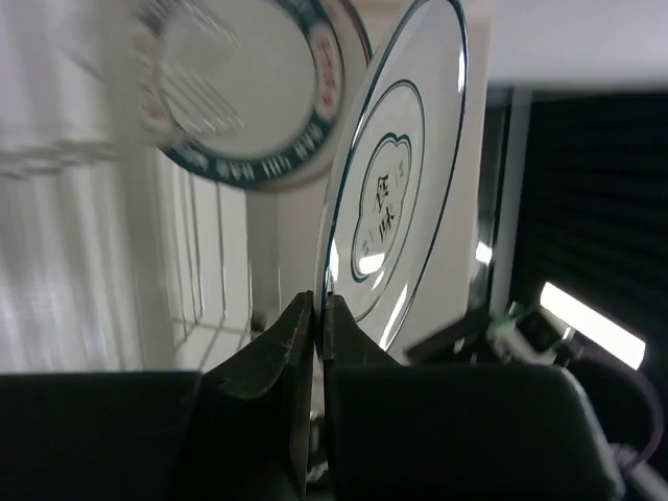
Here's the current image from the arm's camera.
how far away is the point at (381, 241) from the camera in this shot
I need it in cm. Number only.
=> 21.3
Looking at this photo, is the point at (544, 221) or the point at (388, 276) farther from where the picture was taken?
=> point at (544, 221)
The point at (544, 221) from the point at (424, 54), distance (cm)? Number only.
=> 199.1
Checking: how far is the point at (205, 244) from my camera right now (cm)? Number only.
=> 54.4
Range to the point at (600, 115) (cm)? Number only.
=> 165.4
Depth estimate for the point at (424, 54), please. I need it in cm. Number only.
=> 17.7
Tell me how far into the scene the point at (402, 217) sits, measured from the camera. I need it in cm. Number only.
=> 22.7
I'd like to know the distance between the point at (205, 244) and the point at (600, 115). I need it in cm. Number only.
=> 175.8
